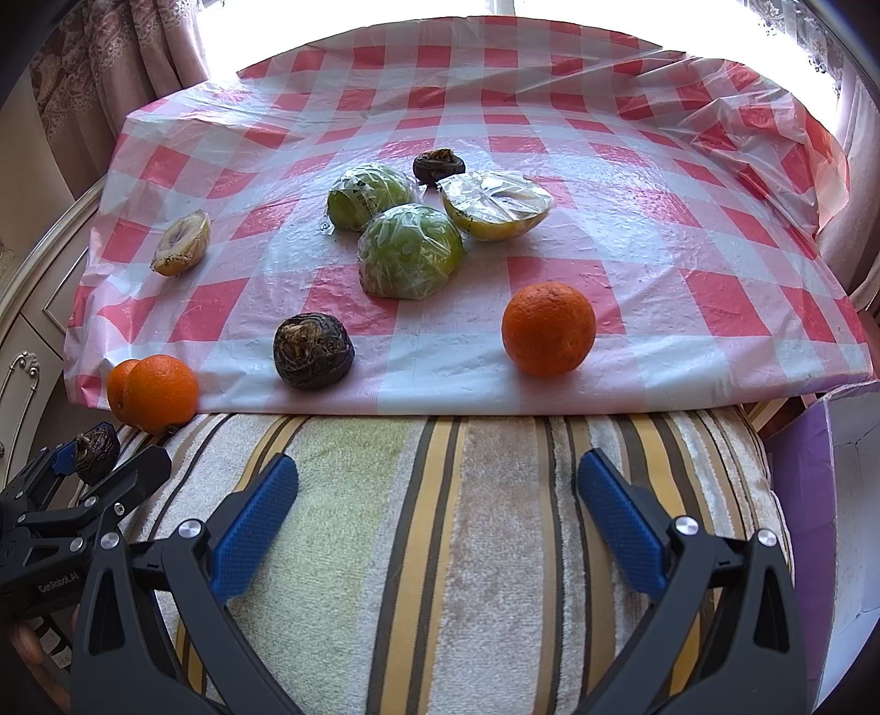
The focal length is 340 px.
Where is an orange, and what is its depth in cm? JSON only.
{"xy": [548, 324], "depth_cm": 11.7}
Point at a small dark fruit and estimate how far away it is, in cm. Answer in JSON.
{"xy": [313, 351], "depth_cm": 13.8}
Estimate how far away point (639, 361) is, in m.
0.137
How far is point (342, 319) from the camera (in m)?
0.173
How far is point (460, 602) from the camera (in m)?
0.072
